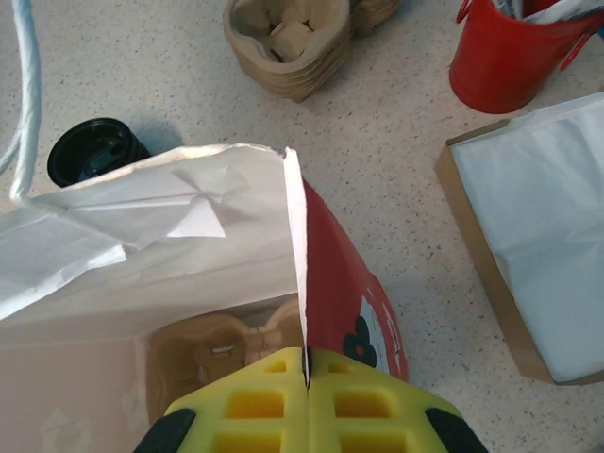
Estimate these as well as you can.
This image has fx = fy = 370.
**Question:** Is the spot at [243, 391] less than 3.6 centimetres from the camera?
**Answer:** no

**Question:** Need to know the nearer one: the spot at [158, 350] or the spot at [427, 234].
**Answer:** the spot at [158, 350]

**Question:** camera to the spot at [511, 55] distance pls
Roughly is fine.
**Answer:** approx. 30 centimetres

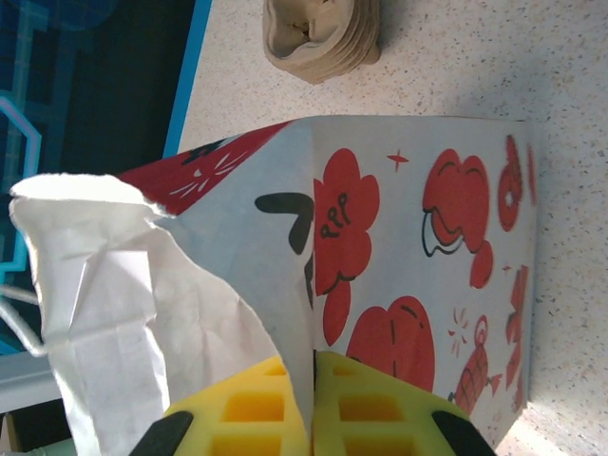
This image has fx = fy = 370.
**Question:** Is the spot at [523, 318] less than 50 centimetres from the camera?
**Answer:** yes

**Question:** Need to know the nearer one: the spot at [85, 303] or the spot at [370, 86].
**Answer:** the spot at [85, 303]

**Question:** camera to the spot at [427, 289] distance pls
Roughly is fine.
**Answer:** approx. 15 centimetres

